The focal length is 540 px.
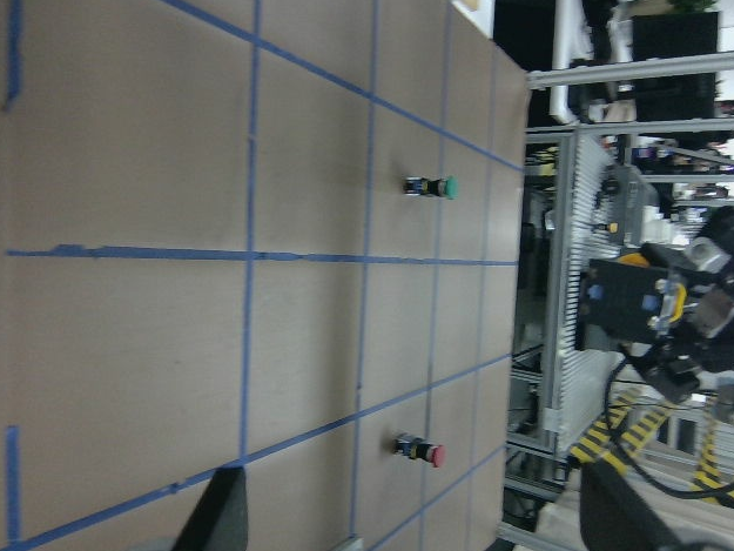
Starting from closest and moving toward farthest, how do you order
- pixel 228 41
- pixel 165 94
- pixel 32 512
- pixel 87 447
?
1. pixel 32 512
2. pixel 87 447
3. pixel 165 94
4. pixel 228 41

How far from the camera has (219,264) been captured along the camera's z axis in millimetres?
584

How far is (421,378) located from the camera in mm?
1010

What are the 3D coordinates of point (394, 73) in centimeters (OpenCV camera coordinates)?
(4.2, -31.2, 84.3)

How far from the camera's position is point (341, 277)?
77.3 centimetres

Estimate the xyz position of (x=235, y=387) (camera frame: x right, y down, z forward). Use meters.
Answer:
(-0.150, 0.127, 0.620)

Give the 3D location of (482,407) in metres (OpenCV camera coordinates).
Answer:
(0.272, 0.311, 1.285)

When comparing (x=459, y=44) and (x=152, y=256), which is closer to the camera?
(x=152, y=256)

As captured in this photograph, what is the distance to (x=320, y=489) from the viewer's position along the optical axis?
2.551 ft

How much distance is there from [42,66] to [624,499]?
478mm

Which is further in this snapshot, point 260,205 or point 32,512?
point 260,205

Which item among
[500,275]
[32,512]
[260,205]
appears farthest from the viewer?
[500,275]

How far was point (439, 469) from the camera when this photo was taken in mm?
1116

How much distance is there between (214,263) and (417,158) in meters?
0.469

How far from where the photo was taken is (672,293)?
328mm

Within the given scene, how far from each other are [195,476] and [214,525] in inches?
20.34

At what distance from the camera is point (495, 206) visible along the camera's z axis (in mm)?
1253

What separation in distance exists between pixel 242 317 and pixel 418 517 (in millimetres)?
654

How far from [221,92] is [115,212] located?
0.174m

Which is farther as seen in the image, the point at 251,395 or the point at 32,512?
the point at 251,395

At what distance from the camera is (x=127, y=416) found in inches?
20.04

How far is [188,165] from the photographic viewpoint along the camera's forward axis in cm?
54.1

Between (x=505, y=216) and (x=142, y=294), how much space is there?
980 millimetres
